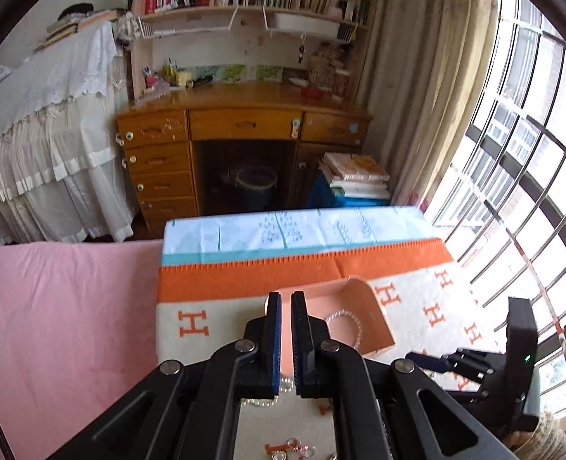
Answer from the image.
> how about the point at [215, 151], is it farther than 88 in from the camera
no
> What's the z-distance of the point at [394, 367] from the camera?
roughly 6.1 cm
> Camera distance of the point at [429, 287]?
roughly 42.7 cm
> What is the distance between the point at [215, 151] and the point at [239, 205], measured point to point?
roughly 35.5 cm
